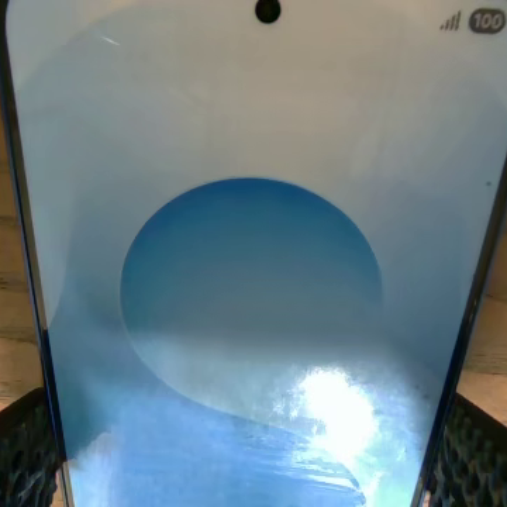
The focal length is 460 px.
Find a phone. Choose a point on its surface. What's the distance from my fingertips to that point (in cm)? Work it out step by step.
Where the fingertips would meet: at (245, 415), depth ≈ 9.5 cm
Phone: at (266, 145), depth ≈ 6.5 cm
Ahead = object depth - fingertip depth = 6.5 - 9.5 = -3.0 cm
Right of the fingertips ≈ 0.3 cm
Down from the fingertips ≈ -4.9 cm
Straight-line distance = √(ahead² + right² + down²) = √((-3.0)² + 0.3² + (-4.9)²) = 5.8 cm
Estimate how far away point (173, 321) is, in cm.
7.7
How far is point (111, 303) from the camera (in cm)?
7.6
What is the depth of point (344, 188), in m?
0.067
